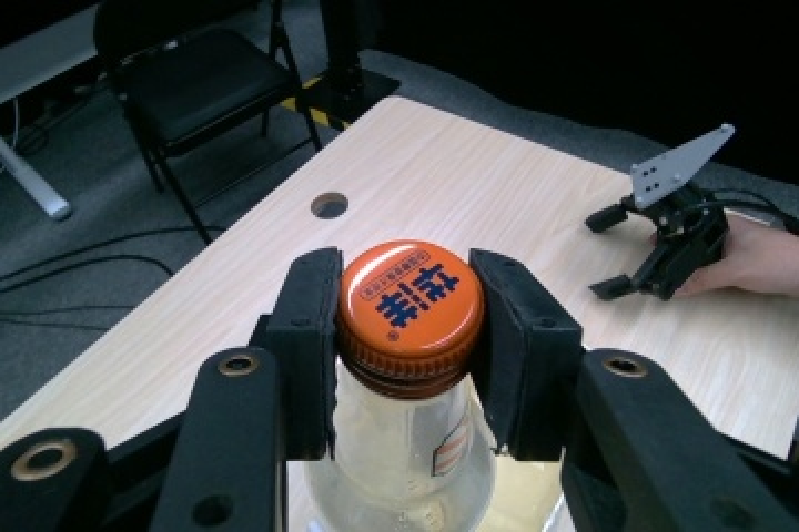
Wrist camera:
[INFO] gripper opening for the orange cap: 25 millimeters
